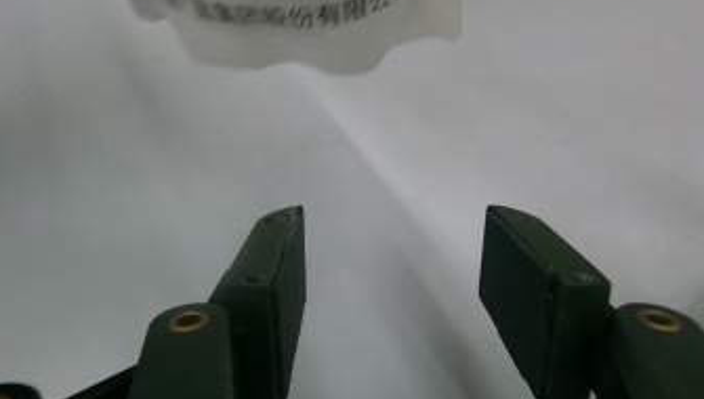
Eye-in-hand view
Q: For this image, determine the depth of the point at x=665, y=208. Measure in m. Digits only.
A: 0.147
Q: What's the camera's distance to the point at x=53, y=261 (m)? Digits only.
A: 0.191
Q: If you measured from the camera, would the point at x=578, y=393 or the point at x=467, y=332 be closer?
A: point at x=578, y=393
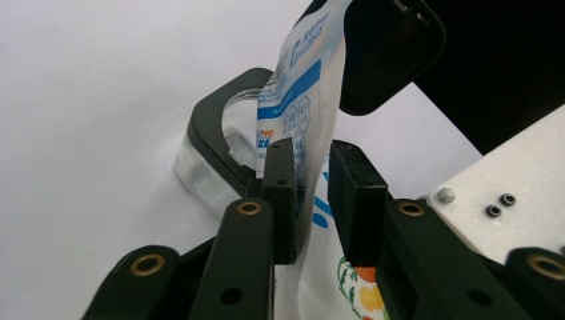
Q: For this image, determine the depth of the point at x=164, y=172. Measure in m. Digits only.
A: 0.216
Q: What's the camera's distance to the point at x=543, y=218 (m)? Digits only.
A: 0.099
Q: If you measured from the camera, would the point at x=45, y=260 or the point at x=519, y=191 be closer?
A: point at x=519, y=191
